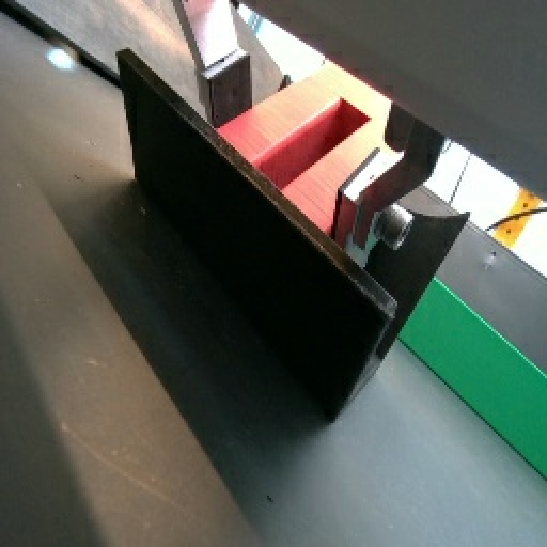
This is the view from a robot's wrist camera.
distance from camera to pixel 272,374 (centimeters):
10.6
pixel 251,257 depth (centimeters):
10.7
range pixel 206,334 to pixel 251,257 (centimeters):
2.3
